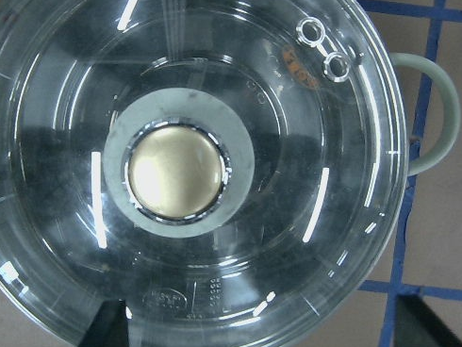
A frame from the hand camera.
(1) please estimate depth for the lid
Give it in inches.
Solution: The camera is 6.9 inches from the lid.
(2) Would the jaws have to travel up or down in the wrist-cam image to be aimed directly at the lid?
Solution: It has to go up to point at the lid.
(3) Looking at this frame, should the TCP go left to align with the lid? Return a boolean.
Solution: true
